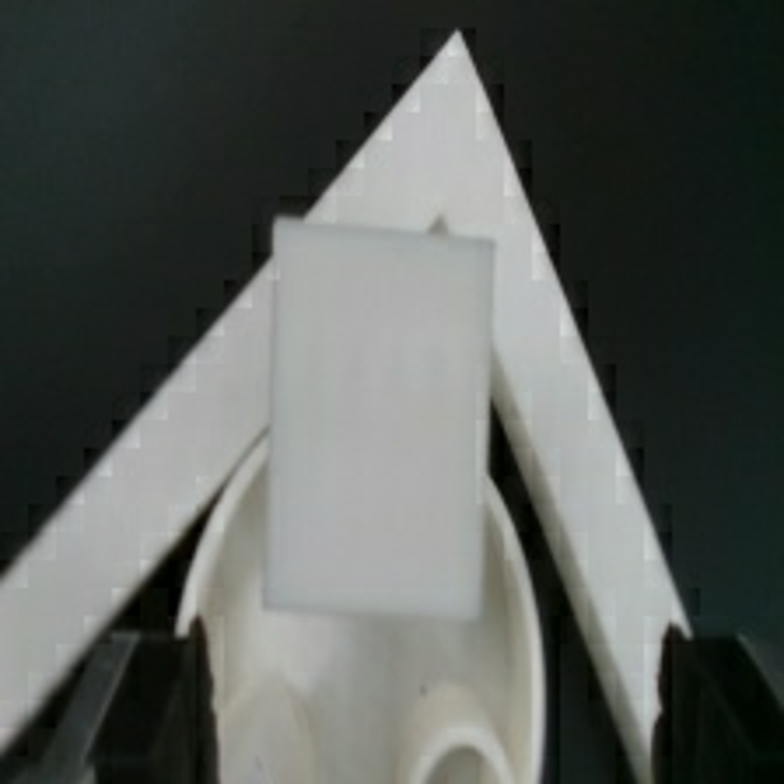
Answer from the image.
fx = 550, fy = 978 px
Any idea how wide the short white plastic block leg is (centimeters)?
3.4

distance camera the short white plastic block leg
Give it in centimeters.
8.8

